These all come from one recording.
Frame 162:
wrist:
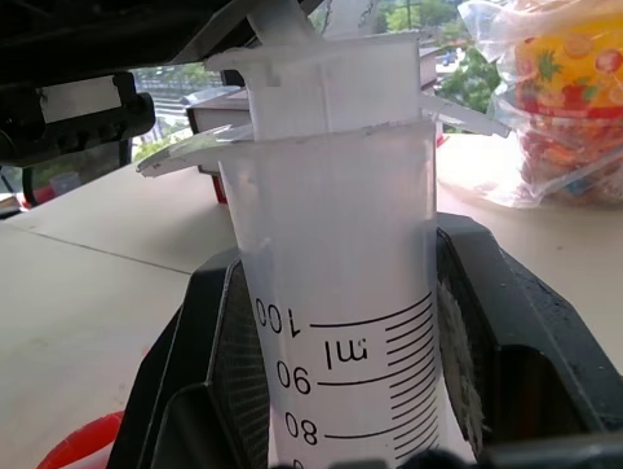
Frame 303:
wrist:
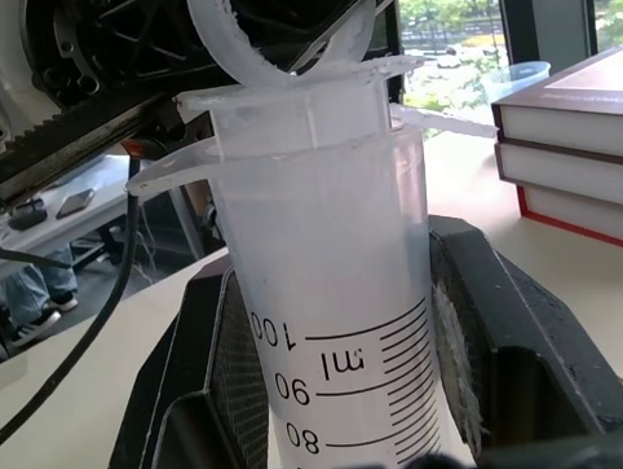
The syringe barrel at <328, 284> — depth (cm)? 7.4cm
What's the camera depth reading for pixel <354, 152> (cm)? 7.1cm
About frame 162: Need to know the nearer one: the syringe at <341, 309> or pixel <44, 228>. the syringe at <341, 309>
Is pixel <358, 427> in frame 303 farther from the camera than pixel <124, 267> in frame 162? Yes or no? no
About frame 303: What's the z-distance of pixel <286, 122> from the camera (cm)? 7.1cm
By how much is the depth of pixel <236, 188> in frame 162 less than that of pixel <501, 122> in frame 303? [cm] 37.9cm
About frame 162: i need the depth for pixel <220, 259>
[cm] 8.7cm
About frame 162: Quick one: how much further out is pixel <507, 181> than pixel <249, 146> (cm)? 39.9cm
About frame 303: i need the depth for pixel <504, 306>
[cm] 6.6cm
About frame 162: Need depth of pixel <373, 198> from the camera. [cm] 7.5cm
